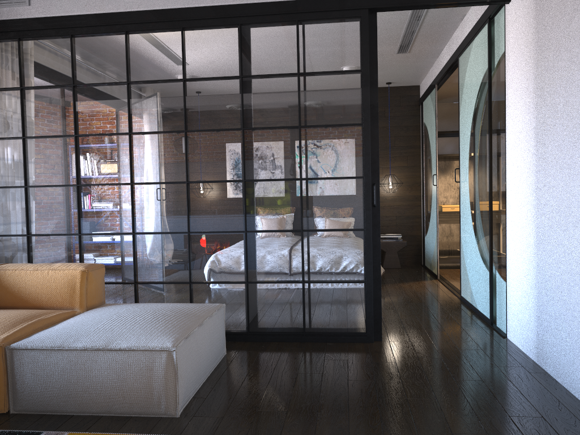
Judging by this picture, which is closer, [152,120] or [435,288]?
[152,120]

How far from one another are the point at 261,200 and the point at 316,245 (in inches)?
20.6

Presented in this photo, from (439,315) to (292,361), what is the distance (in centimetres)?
173

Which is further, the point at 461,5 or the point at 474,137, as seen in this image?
the point at 474,137

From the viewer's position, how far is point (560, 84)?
2.68 m

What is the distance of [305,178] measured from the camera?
11.9 ft

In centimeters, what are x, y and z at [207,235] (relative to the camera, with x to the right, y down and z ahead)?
(-61, 11, 372)

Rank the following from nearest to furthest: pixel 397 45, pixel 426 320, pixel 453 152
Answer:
1. pixel 426 320
2. pixel 397 45
3. pixel 453 152

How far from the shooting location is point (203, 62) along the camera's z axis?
3671mm

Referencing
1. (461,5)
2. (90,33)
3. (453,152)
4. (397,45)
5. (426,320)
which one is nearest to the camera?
(461,5)

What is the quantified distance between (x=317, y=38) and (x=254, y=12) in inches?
19.3

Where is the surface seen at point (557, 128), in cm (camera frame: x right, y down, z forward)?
(146, -50, 274)

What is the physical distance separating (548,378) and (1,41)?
4.42 m

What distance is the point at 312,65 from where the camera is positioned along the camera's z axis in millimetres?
3585

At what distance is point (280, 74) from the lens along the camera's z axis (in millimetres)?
3600

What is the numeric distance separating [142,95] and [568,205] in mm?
2908

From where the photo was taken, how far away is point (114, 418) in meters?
2.44

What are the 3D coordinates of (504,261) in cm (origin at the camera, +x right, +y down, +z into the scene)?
(161, 31, 376)

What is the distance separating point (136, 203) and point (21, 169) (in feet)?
3.13

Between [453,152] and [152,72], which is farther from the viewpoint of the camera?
[453,152]

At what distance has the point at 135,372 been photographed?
2.42 m

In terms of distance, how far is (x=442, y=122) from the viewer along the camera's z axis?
7585 mm

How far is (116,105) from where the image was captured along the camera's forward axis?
3.76m
